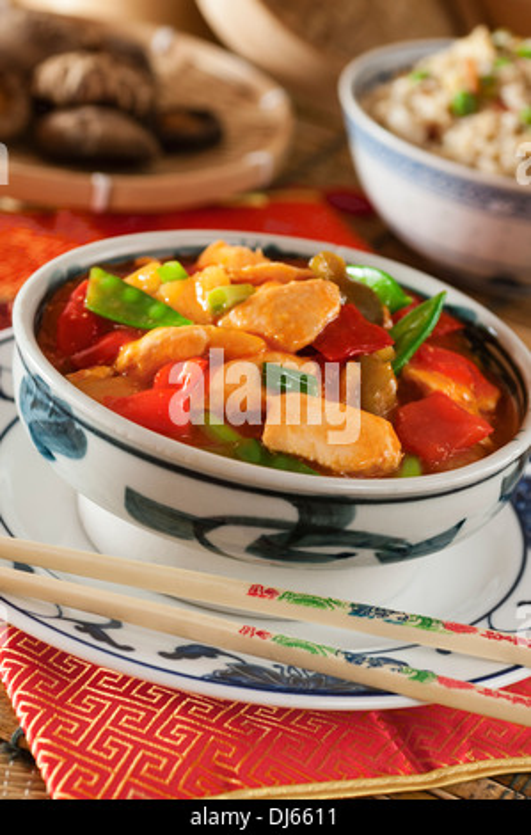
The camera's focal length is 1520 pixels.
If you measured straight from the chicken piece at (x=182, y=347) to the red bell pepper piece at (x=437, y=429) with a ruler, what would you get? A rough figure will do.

approximately 0.08 m

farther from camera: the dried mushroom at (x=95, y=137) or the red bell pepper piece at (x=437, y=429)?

the dried mushroom

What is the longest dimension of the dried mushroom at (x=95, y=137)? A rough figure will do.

approximately 0.06 m

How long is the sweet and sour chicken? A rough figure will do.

approximately 0.14 m

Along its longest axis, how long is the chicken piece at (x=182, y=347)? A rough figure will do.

approximately 0.04 m

